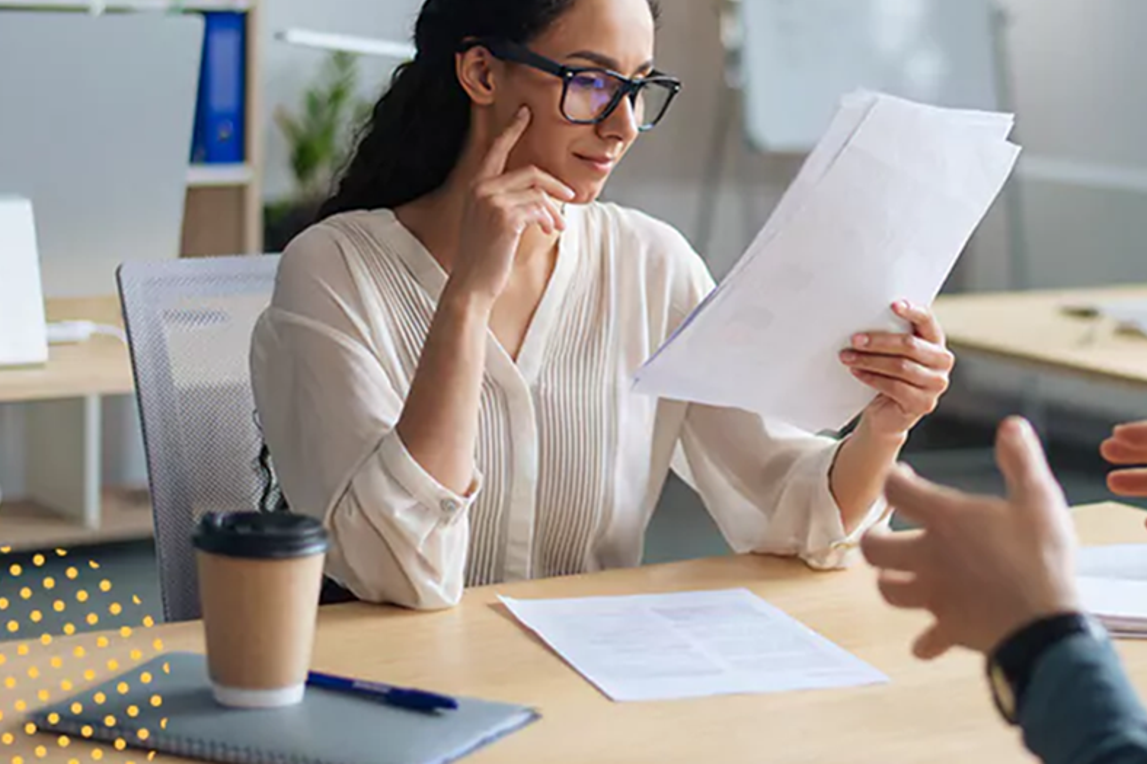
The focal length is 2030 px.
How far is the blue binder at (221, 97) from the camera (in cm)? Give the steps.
Edge pixels: (219, 12), (217, 164)
Actual size across the view ≈ 33.3 cm
Apparent size = √((219 - 217)² + (164 - 12)²) = 152 px
Depth = focal length × actual size / apparent size = 2030 × 33.3 / 152 = 444.7 cm
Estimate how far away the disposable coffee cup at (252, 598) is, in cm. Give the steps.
Edge pixels: (255, 510), (255, 709)
Actual size across the view ≈ 12.0 cm
Apparent size = 709 - 510 = 199 px
Depth = focal length × actual size / apparent size = 2030 × 12.0 / 199 = 122.4 cm
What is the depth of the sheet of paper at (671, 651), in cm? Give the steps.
Edge pixels: (501, 598), (887, 680)
Actual size across the view ≈ 28.5 cm
Apparent size = √((887 - 501)² + (680 - 598)²) = 395 px
Depth = focal length × actual size / apparent size = 2030 × 28.5 / 395 = 146.5 cm
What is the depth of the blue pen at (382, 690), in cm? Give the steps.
Edge pixels: (305, 680), (458, 707)
Actual size across the view ≈ 9.8 cm
Apparent size = √((458 - 305)² + (707 - 680)²) = 155 px
Depth = focal length × actual size / apparent size = 2030 × 9.8 / 155 = 128.3 cm
